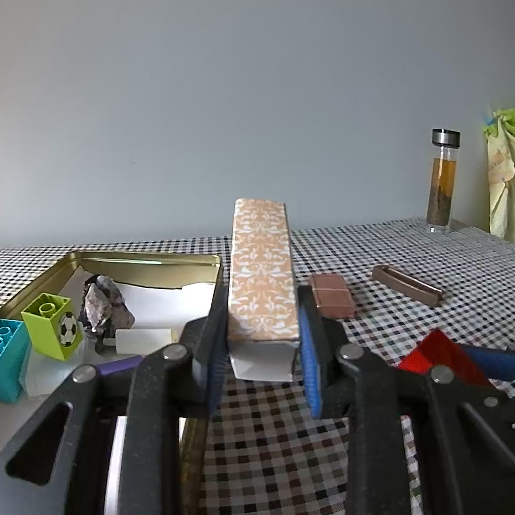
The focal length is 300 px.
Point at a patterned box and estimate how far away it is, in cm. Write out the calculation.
Pixel: (265, 276)
Opposite edges: (229, 290), (296, 291)
Size in pixels = sqrt((296 - 229)^2 + (291 - 290)^2) = 67 px
True size ≈ 2.4 cm
Depth = focal length * true size / size in pixels = 300 * 2.4 / 67 = 10.7 cm
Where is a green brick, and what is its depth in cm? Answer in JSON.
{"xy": [53, 326], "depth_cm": 15.8}
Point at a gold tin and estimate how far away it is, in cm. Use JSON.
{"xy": [154, 259], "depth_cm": 32.5}
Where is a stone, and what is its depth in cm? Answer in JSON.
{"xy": [107, 308], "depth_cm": 21.0}
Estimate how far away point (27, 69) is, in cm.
37.5
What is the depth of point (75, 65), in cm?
40.1
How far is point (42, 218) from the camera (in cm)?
45.8
